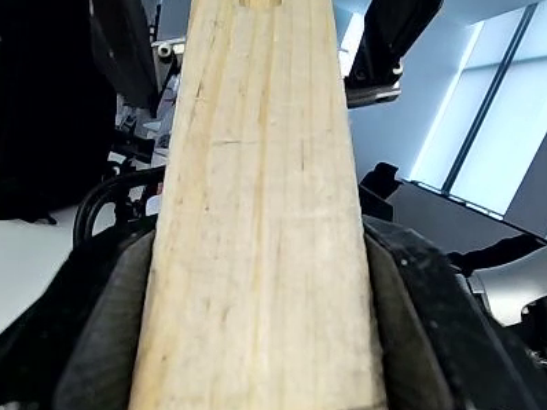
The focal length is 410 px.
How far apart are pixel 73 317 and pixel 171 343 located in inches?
0.67

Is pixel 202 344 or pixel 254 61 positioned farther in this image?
pixel 254 61

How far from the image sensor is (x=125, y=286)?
6.6 centimetres

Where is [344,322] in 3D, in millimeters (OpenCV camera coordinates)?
(12, 19, 69)

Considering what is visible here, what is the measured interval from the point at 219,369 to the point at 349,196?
0.040 meters

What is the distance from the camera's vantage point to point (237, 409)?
0.204ft

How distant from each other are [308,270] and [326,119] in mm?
37

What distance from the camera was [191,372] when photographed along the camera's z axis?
0.065 meters

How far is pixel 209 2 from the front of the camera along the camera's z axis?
0.116 m

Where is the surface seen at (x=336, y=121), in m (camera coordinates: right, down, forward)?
(0.014, -0.019, 0.093)

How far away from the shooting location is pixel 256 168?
0.086m

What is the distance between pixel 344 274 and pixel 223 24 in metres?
0.076

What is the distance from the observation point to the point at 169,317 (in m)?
0.070

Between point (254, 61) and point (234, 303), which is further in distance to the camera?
point (254, 61)

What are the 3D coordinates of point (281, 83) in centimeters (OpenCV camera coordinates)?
(0.2, -2.9, 9.8)

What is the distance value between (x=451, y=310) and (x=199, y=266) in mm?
42

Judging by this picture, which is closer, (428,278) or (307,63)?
(428,278)

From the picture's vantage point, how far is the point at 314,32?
107 mm

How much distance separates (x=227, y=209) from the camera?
0.081m

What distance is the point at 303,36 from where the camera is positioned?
106 mm
